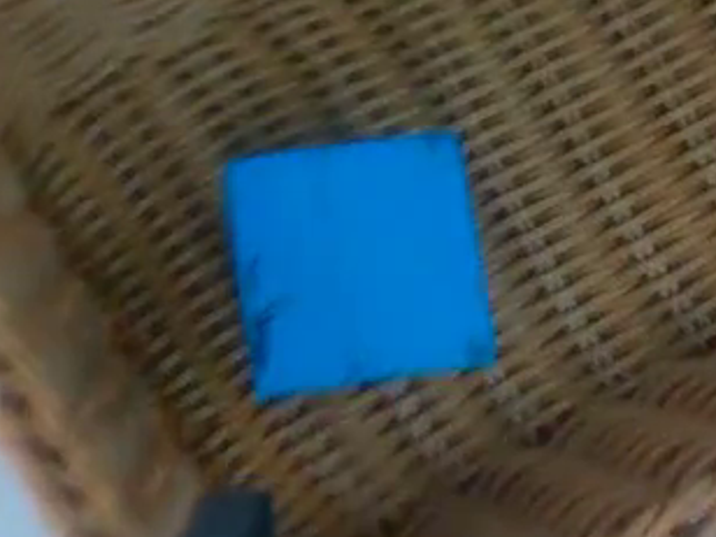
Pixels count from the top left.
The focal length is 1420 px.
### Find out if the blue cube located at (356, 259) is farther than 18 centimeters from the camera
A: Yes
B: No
A

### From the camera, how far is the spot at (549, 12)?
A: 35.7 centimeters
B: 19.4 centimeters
A

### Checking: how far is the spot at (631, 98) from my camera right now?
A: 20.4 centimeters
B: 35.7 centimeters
B

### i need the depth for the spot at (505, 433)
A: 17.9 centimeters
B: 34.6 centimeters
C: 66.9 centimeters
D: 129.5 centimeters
B

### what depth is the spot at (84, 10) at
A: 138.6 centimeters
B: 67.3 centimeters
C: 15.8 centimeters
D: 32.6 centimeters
D

